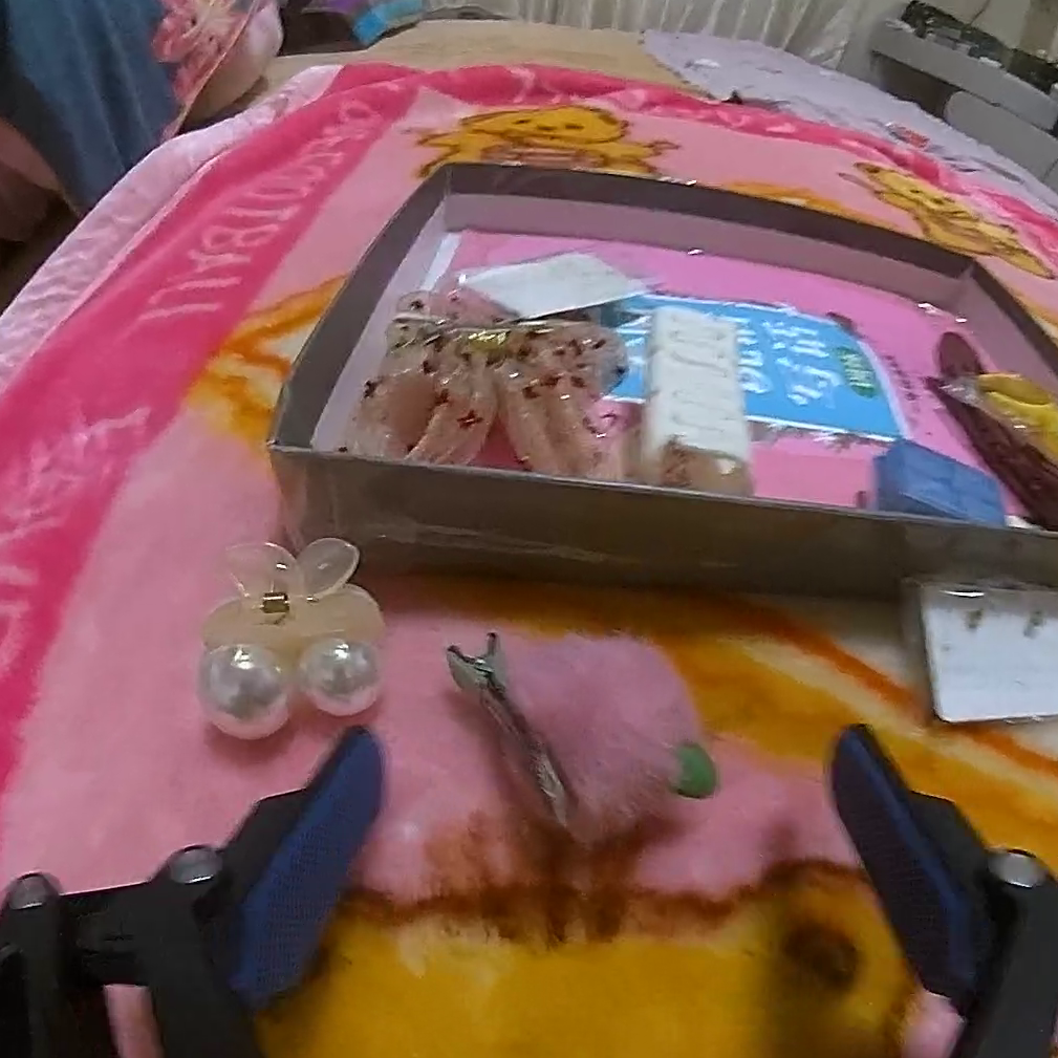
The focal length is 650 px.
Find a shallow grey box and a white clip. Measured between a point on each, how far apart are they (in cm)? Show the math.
Shallow grey box: pixel (500, 532), depth ≈ 14.8 cm
White clip: pixel (699, 395), depth ≈ 15.9 cm
Gap in the image plane ≈ 6.0 cm
Depth gap = 15.9 − 14.8 = 1.1 cm
Total distance = √(gap in the image plane² + depth gap²) = √(6.0² + 1.1²) = 6.1 cm
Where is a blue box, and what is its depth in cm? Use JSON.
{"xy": [935, 484], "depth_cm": 17.1}
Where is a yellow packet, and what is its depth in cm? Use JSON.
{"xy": [1040, 422], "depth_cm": 20.4}
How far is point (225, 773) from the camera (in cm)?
11.9
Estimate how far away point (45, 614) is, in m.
0.133
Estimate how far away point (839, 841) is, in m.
0.127
